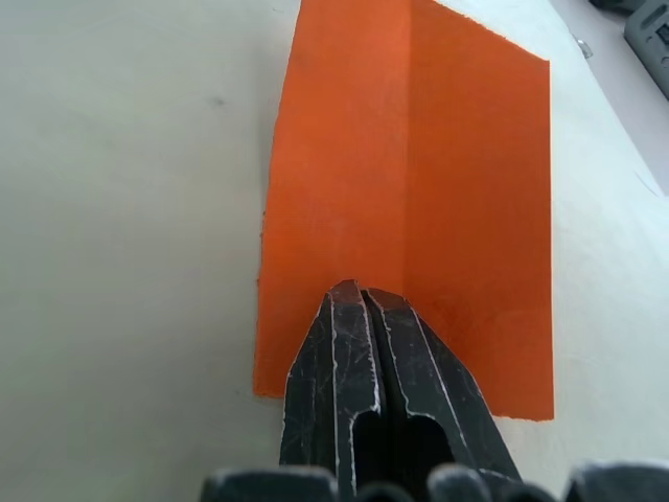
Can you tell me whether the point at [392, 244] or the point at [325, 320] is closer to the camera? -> the point at [325, 320]
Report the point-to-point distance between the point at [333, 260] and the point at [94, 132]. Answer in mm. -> 65 mm
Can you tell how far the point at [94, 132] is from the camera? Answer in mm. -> 95 mm
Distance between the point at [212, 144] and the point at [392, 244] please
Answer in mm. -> 55 mm
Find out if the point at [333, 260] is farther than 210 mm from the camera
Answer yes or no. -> no
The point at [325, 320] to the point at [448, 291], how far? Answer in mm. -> 45 mm
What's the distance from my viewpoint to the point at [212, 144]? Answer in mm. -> 105 mm
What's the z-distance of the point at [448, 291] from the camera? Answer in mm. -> 110 mm
